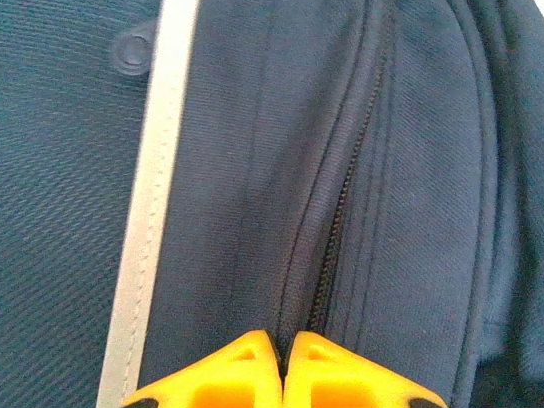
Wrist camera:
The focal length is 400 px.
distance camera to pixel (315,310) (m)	0.098
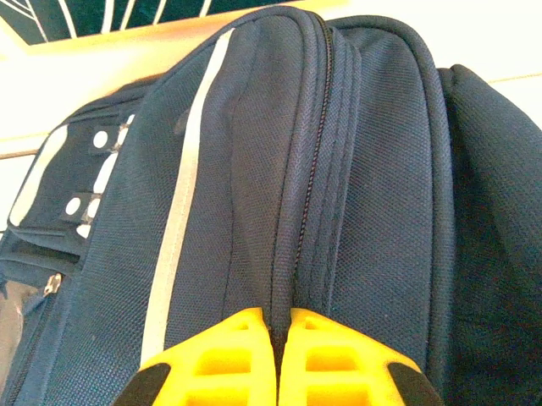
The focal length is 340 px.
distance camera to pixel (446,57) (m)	0.378
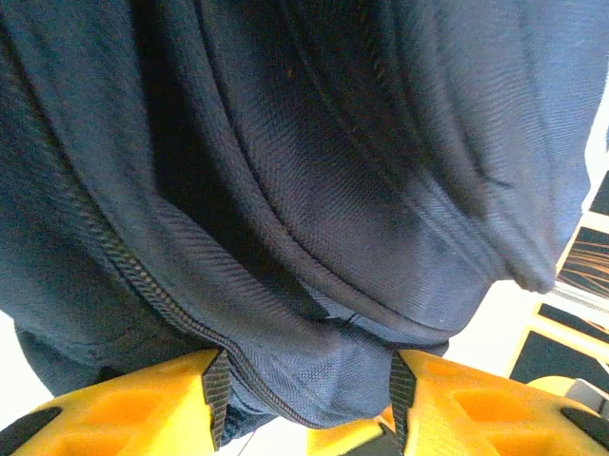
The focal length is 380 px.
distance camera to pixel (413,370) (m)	0.077
